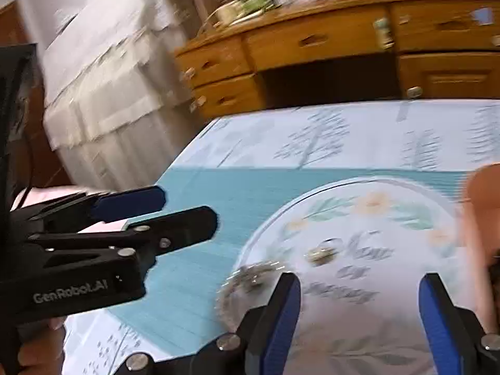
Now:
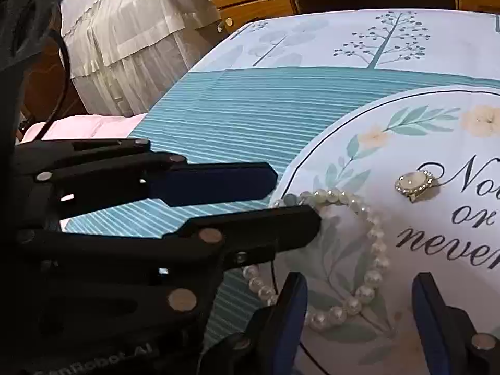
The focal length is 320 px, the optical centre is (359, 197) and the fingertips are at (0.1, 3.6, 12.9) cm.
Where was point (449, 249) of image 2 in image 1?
[334, 294]
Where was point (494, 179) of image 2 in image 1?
[372, 246]
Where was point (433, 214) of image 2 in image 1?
[326, 273]
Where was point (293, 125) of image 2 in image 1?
[247, 216]
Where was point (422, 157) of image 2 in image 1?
[326, 236]
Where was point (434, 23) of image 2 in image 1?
[353, 119]
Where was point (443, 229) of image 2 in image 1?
[331, 281]
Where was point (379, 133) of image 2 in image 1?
[300, 221]
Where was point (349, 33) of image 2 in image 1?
[287, 135]
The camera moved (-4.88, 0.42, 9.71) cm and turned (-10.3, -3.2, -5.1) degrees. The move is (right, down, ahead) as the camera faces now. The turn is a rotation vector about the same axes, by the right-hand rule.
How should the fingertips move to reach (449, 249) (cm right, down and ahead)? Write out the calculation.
In image 1: (334, 294)
Lens distortion: small
Without the rotation = (334, 294) rotated by (10.3, 3.2, 5.1) degrees = (347, 232)
Shift in x = 347 - 449 = -102 px
Pixels from centre = 347 - 359 = -12 px
Depth = (focal length · move right - pixels from centre · move ahead) / shift = (320 · (-4.88) - (-12) · 9.71) / (-102) = (-1561.6 - (-116.52)) / (-102) = -1445.08 / (-102) = 14.2 cm
Right of the camera ≈ 4.1 cm
Down from the camera ≈ 2.4 cm
Offset = (right, down, depth) - fingertips = (4.1, 2.4, 14.2) - (0.1, 3.6, 12.9) = (4.0, -1.2, 1.3) cm
Between the fingers? maybe
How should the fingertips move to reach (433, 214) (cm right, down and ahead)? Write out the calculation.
In image 1: (326, 273)
Lens distortion: small
Without the rotation = (326, 273) rotated by (10.3, 3.2, 5.1) degrees = (341, 212)
Shift in x = 341 - 433 = -92 px
Pixels from centre = 341 - 359 = -18 px
Depth = (focal length · move right - pixels from centre · move ahead) / shift = (320 · (-4.88) - (-18) · 9.71) / (-92) = (-1561.6 - (-174.78)) / (-92) = -1386.82 / (-92) = 15.1 cm
Right of the camera = (x - centre x) · depth / focal length = (433 - 359) · 15.1 / 320 = 3.5 cm
Down from the camera = (y - centre y) · depth / focal length = (214 - 197) · 15.1 / 320 = 0.8 cm
Offset = (right, down, depth) - fingertips = (3.5, 0.8, 15.1) - (0.1, 3.6, 12.9) = (3.4, -2.8, 2.2) cm
Between the fingers? no
